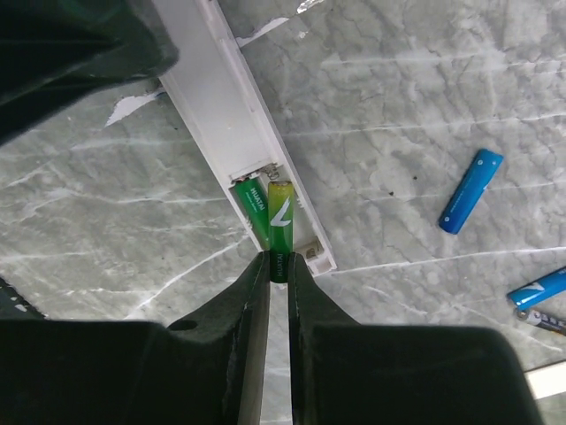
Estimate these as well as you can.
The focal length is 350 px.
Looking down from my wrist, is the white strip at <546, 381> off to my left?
no
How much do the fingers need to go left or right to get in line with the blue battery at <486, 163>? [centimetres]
9.5 centimetres right
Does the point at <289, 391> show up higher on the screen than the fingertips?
no
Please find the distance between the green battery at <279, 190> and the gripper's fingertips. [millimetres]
29 millimetres
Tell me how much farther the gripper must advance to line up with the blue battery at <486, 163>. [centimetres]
3.6 centimetres
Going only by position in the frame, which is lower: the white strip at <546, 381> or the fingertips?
the white strip at <546, 381>
